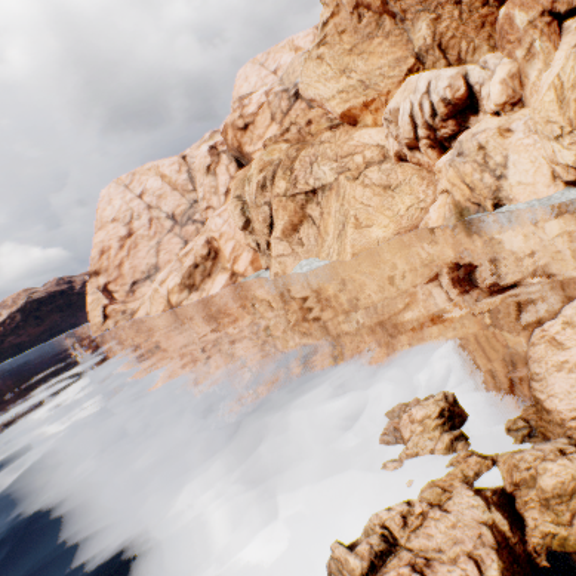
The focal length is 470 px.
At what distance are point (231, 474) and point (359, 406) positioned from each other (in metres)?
4.50

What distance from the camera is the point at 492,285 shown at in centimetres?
2054

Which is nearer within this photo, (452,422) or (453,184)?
(452,422)

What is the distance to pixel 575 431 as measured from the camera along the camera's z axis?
29.4 ft

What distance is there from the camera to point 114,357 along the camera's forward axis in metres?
52.2

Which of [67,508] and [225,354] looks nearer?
[67,508]

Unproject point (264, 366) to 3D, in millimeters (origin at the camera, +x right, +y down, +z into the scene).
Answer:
(-1054, 3877, 25099)

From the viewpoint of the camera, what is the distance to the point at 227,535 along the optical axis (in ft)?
42.5

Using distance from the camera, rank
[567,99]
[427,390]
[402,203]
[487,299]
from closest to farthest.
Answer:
1. [427,390]
2. [487,299]
3. [567,99]
4. [402,203]

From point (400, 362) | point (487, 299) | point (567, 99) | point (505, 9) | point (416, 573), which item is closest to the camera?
point (416, 573)

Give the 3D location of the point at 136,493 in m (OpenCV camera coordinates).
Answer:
(-5.06, 6.97, 17.93)

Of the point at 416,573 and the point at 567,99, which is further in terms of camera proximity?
the point at 567,99

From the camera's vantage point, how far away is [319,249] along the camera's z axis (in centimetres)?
5224

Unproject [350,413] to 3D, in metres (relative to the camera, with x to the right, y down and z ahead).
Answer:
(2.11, 4.00, 15.77)

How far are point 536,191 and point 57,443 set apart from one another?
114 ft

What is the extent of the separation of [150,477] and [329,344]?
9363 mm

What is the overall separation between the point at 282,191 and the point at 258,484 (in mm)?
45112

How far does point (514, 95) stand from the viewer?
33940 millimetres

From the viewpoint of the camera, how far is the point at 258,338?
31.5m

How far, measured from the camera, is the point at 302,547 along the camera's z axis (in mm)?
11110

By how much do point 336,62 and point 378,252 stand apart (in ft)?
88.1

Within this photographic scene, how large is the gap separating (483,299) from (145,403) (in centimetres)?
1974

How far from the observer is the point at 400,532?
907 centimetres
